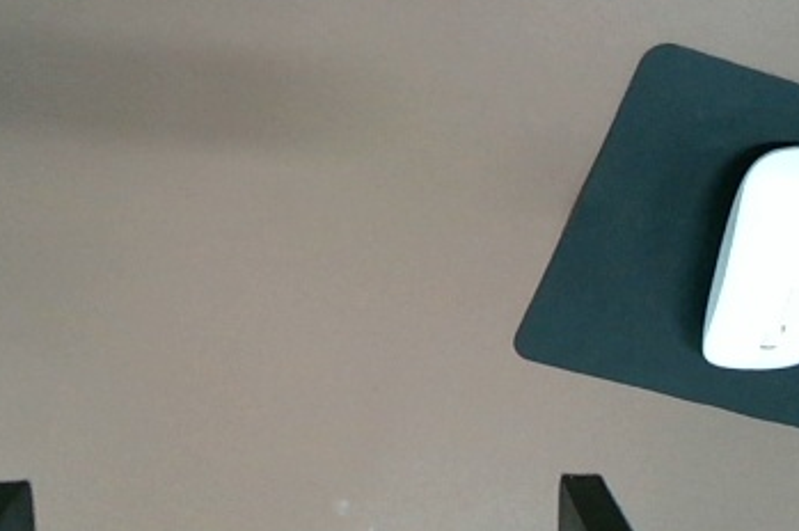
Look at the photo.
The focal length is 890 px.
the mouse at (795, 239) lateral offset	Right 19.2 centimeters
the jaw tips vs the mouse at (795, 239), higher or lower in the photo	Lower
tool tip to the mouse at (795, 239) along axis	20.5 centimeters
